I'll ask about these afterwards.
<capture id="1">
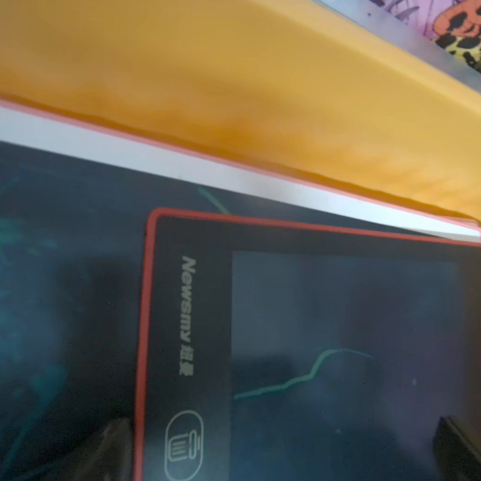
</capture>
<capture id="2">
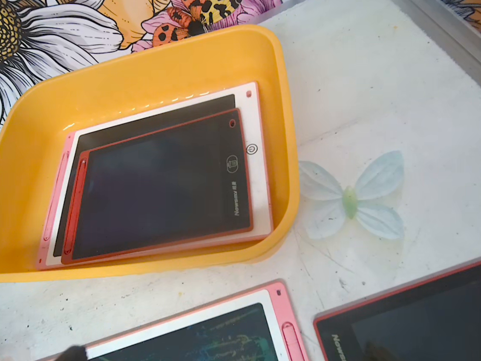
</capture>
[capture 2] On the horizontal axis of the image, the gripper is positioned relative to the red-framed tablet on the right.
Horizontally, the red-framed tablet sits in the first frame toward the right.
